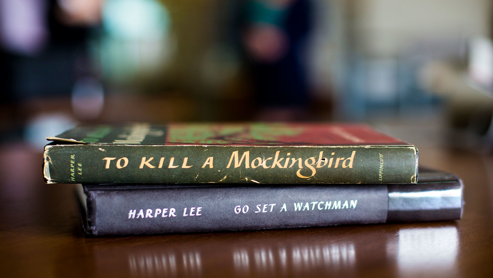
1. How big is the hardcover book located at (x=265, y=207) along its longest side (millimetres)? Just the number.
216
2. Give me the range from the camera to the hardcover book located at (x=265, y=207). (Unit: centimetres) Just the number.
28.5
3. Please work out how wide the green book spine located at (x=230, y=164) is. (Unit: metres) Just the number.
0.020
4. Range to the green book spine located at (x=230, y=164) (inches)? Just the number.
10.8
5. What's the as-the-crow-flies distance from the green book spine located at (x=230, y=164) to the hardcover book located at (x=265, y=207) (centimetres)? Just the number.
3.3
